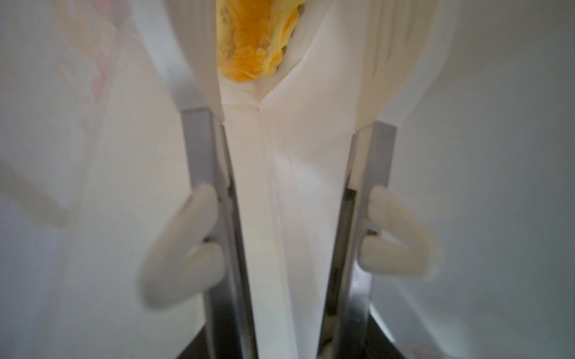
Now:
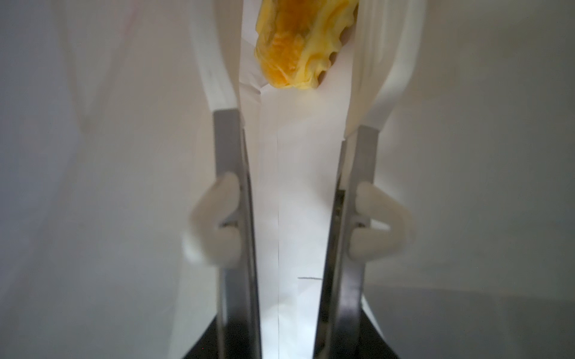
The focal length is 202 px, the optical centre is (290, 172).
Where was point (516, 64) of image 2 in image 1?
out of view
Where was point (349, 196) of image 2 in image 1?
moved
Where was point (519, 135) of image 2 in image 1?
out of view
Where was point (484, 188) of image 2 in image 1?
out of view
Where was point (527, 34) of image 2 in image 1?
out of view
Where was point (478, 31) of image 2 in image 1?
out of view
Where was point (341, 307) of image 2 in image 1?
moved
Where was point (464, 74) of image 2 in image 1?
out of view
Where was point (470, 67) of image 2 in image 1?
out of view
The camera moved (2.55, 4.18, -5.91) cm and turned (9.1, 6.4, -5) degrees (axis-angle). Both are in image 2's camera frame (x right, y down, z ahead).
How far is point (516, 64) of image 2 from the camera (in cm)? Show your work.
Match in image 1: out of view, so can't triangulate
Depth by eye: about 12.0 cm
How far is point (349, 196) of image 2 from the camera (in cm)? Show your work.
Match in image 1: it moved, so can't triangulate
Depth by eye: about 6.7 cm
